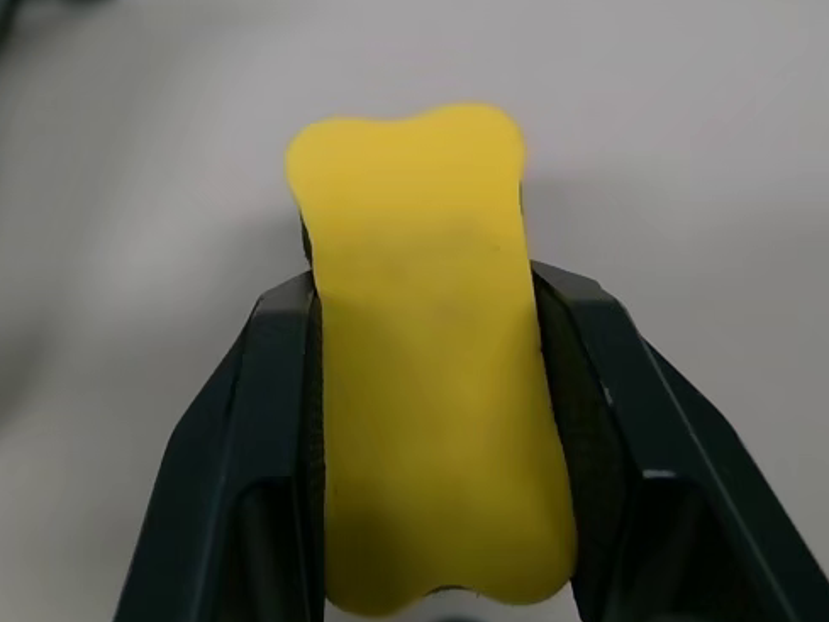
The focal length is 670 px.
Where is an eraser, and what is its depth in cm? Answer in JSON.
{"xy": [436, 394], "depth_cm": 8.2}
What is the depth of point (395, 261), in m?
0.092
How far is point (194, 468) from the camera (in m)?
0.062
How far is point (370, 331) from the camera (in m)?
0.087
